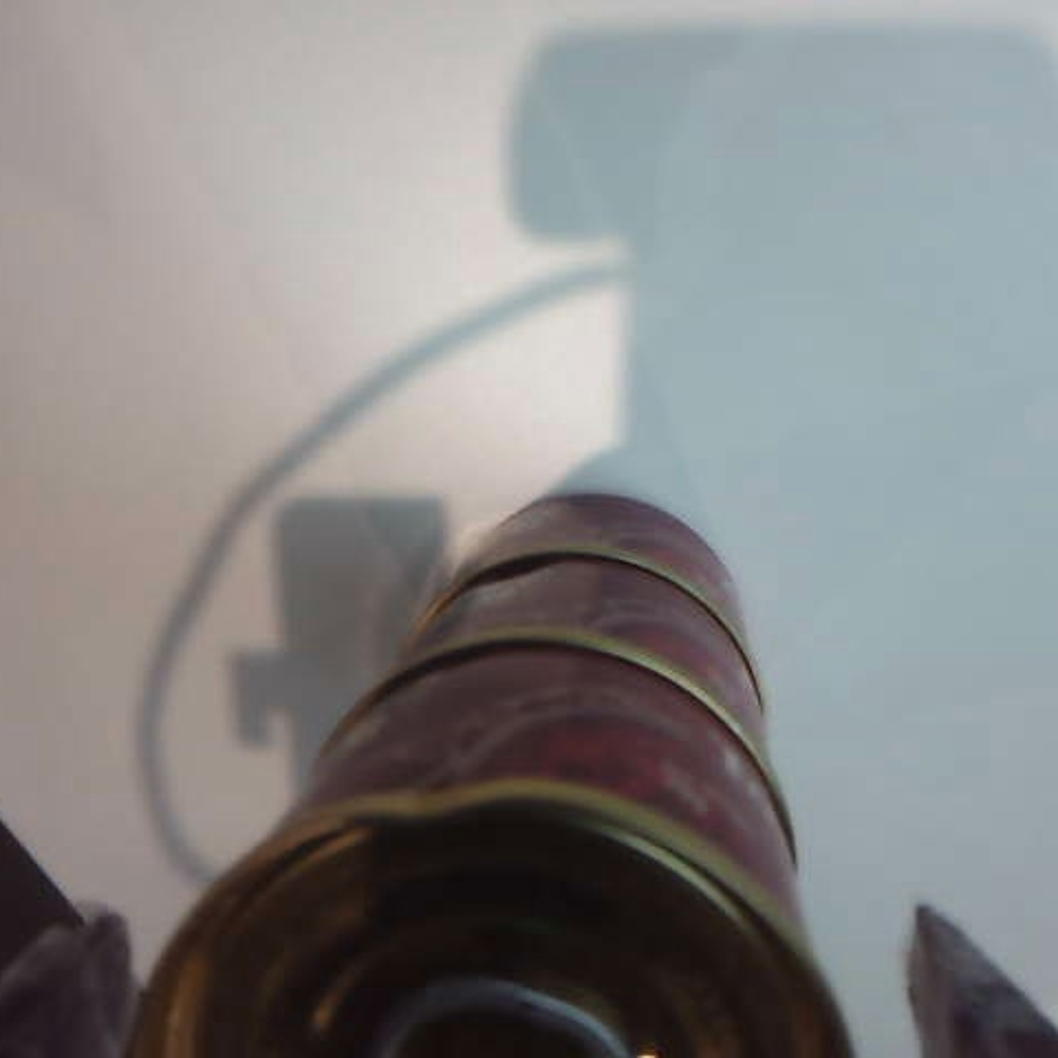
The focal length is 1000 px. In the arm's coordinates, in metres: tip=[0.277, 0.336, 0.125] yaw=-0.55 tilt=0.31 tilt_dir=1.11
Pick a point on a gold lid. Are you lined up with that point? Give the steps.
Gold lid: at (490, 948)
Spot straight below the gripper: (587, 621)
Error right in the image ≈ 0.000 m
Error up in the image ≈ 0.011 m (as if seen from straight overhead; perspective puts the point's pixel below the landing spot)
Image right, in the arm's axes = (cos(yaw), sin(yaw)) = (cos(-0.55), sin(-0.55)) = (0.853, -0.523)
Image up, in the arm's axes = (-sin(yaw), cos(yaw)) = (0.523, 0.853)
Move = error right * image right + error up * image up = 0.000 * (0.853, -0.523) + 0.011 * (0.523, 0.853) = (0.006, 0.009) m
Goal = tip + move = (0.277, 0.336) + (0.006, 0.009) = (0.283, 0.345) m
Length of the move = sqrt(0.006^2 + 0.009^2) = 0.011 m
Lined up (within 0.02 m)? 0.011 < 0.02, so yes
